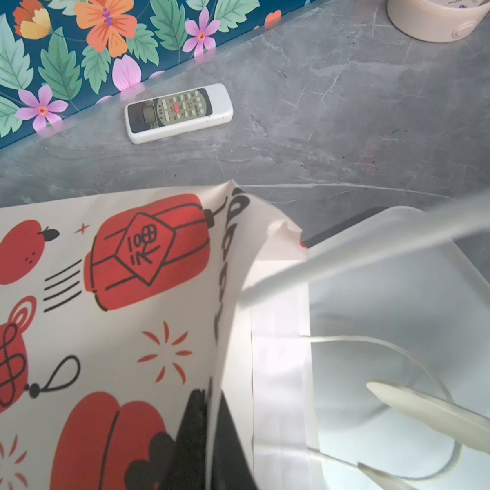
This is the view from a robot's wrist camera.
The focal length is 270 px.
Compare the depth of the paper bag at (x=40, y=370) and the white remote control at (x=165, y=116). Which is farther?
the white remote control
Whats the length of the white remote control at (x=165, y=116)
approx. 13.2 centimeters
